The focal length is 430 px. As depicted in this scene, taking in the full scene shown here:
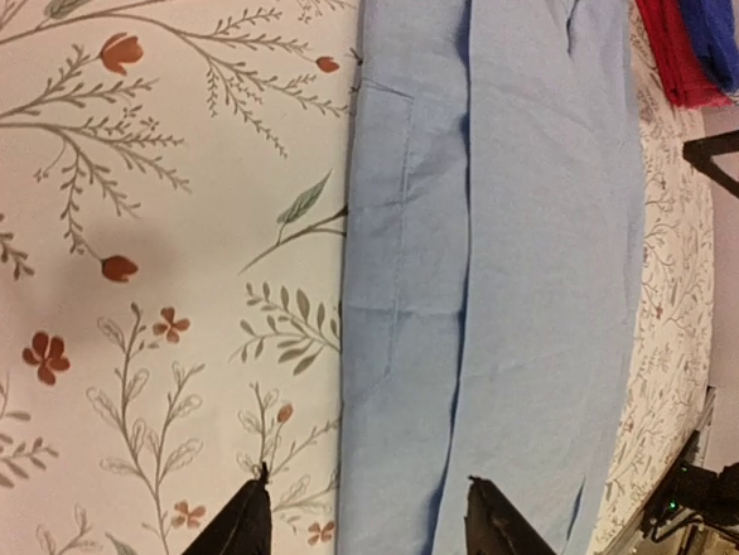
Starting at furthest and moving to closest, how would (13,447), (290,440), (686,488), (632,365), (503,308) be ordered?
(686,488) → (632,365) → (503,308) → (290,440) → (13,447)

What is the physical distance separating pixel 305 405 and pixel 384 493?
0.060 meters

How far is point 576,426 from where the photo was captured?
0.248 m

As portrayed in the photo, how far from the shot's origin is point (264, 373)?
15.4 centimetres

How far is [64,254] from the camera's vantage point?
0.114 m

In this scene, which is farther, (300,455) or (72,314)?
(300,455)

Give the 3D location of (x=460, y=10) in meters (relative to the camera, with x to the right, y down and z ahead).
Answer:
(0.047, -0.137, 0.188)

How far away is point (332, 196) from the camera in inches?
6.50

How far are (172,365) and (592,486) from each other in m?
0.312

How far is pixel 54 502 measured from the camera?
11.1cm

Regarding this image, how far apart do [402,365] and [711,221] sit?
572mm

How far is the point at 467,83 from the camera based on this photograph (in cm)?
19.2

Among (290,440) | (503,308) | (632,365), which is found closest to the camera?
(290,440)

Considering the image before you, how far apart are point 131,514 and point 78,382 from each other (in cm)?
5.4

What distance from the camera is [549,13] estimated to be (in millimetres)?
219

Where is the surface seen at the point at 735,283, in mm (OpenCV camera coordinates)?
(575, 7, 506)

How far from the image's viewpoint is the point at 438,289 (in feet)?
0.615

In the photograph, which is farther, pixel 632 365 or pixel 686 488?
pixel 686 488

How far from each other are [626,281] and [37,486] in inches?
14.28

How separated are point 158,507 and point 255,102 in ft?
0.509

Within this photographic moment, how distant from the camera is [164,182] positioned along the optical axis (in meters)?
0.130

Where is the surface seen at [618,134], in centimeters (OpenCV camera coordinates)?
(18.9, -10.9, 27.7)

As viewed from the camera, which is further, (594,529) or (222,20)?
(594,529)
